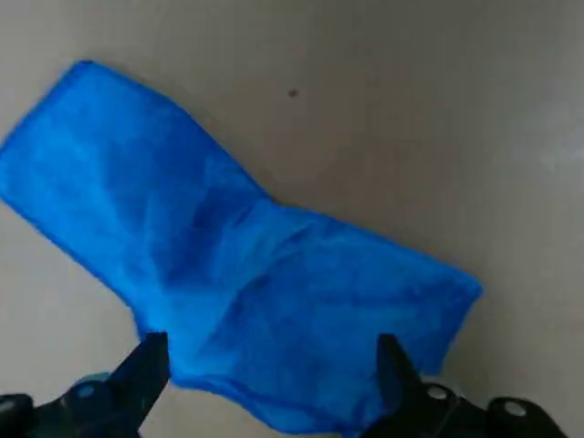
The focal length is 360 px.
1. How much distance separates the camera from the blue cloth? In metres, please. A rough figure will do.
0.21 metres
